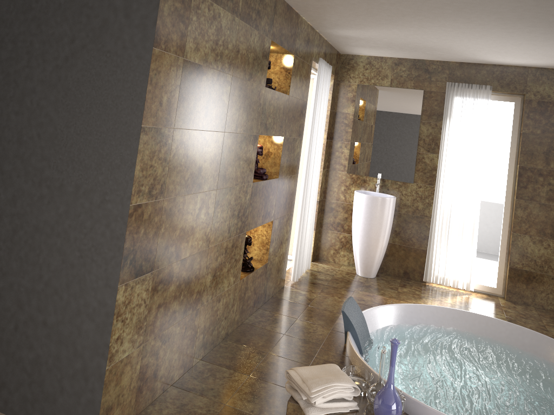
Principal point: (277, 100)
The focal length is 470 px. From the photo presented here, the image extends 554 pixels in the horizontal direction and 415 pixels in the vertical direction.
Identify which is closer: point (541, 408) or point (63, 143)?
point (63, 143)

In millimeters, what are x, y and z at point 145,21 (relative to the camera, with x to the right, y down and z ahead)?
(-603, -360, 2150)

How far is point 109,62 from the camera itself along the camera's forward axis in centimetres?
219

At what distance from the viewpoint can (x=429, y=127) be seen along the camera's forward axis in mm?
5331

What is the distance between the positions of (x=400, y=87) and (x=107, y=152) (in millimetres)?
4028

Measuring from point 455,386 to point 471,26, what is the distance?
100 inches

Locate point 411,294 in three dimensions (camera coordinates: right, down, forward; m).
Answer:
(1.36, 1.96, 4.71)

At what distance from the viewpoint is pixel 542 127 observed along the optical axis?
496 centimetres

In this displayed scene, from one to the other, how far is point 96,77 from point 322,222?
158 inches

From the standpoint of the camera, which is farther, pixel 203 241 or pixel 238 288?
pixel 238 288

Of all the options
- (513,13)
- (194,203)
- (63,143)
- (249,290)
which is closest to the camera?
(63,143)

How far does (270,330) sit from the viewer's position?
3.47 meters

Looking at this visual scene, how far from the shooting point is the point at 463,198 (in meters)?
5.13

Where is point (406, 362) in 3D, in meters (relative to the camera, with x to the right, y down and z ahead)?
(0.84, 1.72, 3.05)

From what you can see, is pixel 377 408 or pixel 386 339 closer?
pixel 377 408

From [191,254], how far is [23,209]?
0.91 m

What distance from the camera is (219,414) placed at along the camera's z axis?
2.40 metres

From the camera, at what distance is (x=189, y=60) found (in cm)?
243

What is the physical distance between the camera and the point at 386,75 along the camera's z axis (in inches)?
219

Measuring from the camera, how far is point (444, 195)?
5162 millimetres

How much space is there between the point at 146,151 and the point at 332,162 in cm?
376

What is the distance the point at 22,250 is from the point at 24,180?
1.10 feet

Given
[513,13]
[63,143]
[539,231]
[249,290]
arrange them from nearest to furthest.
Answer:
[63,143] → [513,13] → [249,290] → [539,231]
